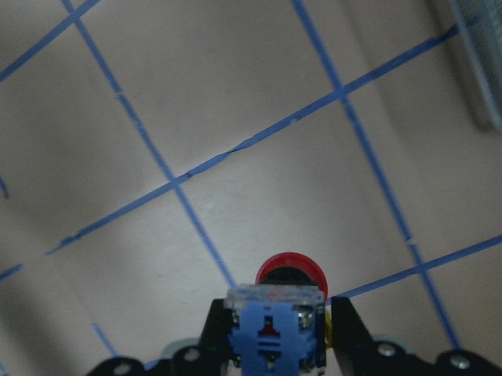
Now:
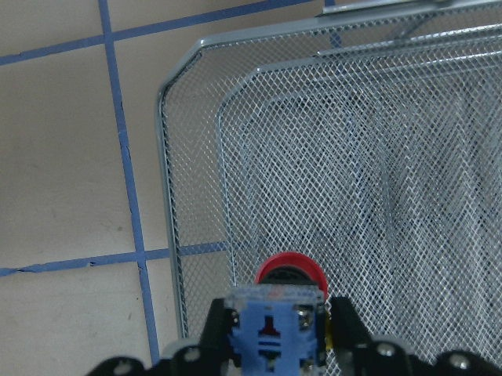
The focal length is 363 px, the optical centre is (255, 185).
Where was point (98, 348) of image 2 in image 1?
[326, 189]
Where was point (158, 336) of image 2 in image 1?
[378, 157]
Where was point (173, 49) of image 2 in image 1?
out of view
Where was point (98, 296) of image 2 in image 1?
[311, 144]
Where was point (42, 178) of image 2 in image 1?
[222, 60]
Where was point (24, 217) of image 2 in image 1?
[219, 102]
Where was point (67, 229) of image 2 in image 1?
[262, 97]
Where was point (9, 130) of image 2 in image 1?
[174, 28]
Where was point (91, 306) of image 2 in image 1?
[307, 156]
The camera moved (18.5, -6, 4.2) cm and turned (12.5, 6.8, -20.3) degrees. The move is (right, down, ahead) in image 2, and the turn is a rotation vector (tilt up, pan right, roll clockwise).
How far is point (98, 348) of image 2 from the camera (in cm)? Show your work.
Match in image 1: (326, 189)
Lens distortion: small
Without the rotation = (326, 189) rotated by (-12.5, -6.8, 20.3) degrees = (264, 285)
Disparity in x = 264 − 98 = 166 px
Pixels from centre = 264 − 255 = 9 px
Depth = (focal length × move right − pixels from centre × move ahead) ÷ disparity = (363 × 18.5 − 9 × 4.2) ÷ 166 = (6715.5 − 37.8) ÷ 166 = 6677.7 ÷ 166 = 40.2 cm
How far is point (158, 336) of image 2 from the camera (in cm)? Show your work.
Match in image 1: (378, 157)
Lens distortion: small
Without the rotation = (378, 157) rotated by (-12.5, -6.8, 20.3) degrees = (322, 271)
Disparity in x = 322 − 158 = 164 px
Pixels from centre = 322 − 255 = 67 px
Depth = (focal length × move right − pixels from centre × move ahead) ÷ disparity = (363 × 18.5 − 67 × 4.2) ÷ 164 = (6715.5 − 281.4) ÷ 164 = 6434.1 ÷ 164 = 39.2 cm
